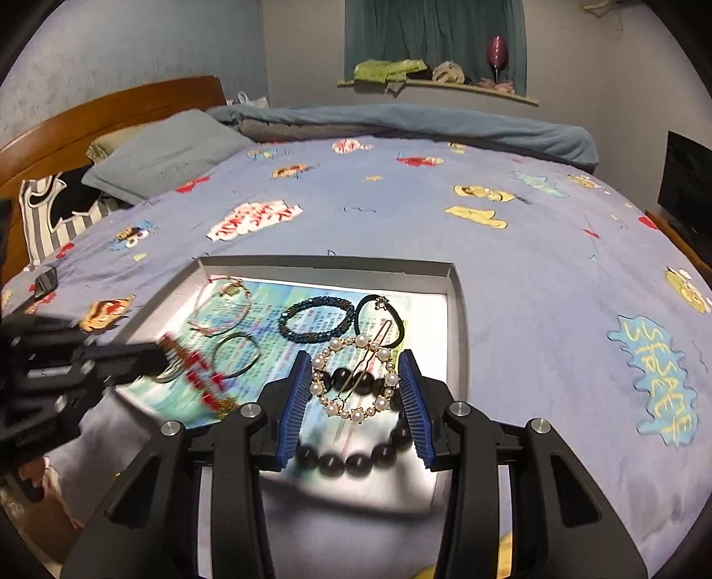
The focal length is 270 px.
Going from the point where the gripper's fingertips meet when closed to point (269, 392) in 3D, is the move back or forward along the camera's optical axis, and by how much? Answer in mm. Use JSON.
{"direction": "back", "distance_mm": 39}

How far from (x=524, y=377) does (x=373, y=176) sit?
1.723 feet

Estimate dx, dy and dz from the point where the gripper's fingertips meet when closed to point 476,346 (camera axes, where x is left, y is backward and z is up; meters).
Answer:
(-0.097, -0.068, -0.006)

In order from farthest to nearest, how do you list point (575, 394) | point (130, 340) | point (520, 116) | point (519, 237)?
point (520, 116) > point (519, 237) > point (130, 340) > point (575, 394)

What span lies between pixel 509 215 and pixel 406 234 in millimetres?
197

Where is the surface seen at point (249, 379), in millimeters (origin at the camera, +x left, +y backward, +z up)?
(79, -192, -67)

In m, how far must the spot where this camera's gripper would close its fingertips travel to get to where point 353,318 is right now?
0.10

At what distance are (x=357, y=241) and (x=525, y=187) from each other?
0.45 meters

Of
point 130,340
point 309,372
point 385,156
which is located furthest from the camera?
point 385,156

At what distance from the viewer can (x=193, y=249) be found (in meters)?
0.38

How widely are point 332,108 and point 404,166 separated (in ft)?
2.19

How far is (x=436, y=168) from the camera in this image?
61.4cm

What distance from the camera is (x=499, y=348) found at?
0.628 feet

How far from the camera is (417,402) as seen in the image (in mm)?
83

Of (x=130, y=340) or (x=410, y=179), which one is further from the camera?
(x=410, y=179)

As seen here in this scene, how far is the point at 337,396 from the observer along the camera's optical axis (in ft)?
0.56

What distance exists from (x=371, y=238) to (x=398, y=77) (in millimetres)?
2008

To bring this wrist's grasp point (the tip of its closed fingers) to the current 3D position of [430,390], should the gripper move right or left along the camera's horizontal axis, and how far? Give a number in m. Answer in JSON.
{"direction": "right", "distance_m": 0.027}

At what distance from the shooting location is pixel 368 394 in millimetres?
173

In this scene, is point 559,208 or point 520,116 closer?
point 559,208

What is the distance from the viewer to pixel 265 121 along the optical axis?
1056mm

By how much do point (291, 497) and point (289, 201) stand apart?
470 millimetres

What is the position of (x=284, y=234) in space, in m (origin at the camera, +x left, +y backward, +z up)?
(0.098, -0.381, 0.084)

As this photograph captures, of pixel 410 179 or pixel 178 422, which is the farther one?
pixel 410 179

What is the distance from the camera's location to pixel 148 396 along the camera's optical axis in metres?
0.17

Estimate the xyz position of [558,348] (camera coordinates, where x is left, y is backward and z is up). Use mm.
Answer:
(-173, -179, -47)

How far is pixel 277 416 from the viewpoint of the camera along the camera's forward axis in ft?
0.26
